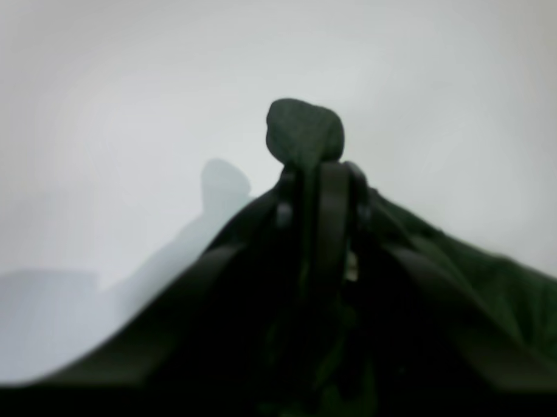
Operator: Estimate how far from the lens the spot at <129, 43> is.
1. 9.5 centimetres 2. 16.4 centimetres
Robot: 2. 16.4 centimetres
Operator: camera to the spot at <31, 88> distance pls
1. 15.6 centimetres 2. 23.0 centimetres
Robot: 1. 15.6 centimetres
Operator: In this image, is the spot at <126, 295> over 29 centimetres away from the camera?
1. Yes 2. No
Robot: 2. No
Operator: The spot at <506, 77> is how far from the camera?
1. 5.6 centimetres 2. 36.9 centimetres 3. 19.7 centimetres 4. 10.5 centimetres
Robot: 3. 19.7 centimetres
